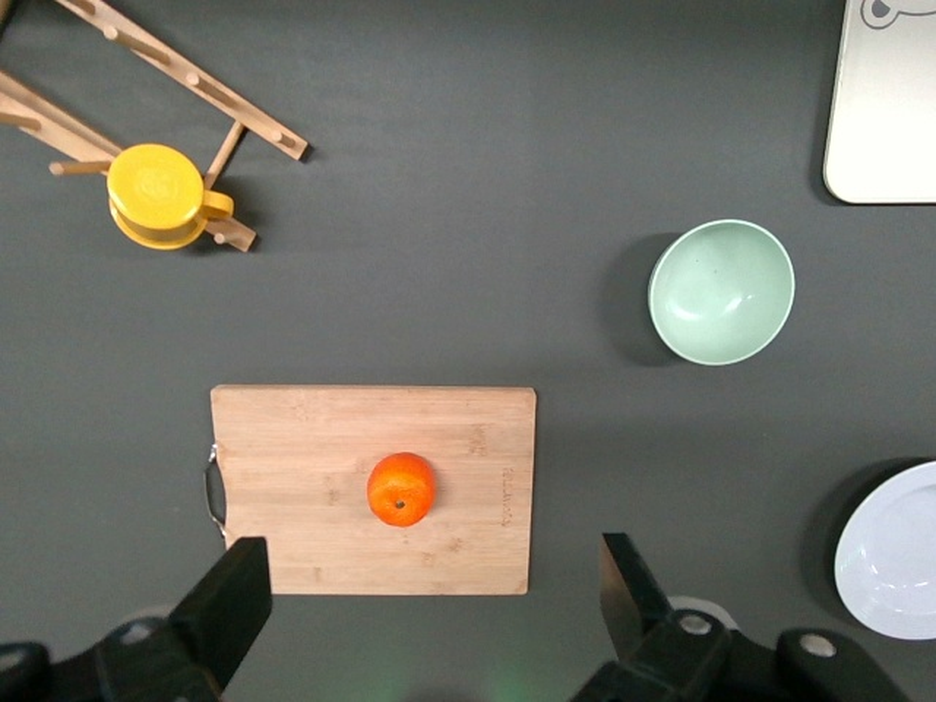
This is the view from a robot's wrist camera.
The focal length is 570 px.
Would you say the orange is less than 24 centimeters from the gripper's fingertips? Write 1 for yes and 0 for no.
0

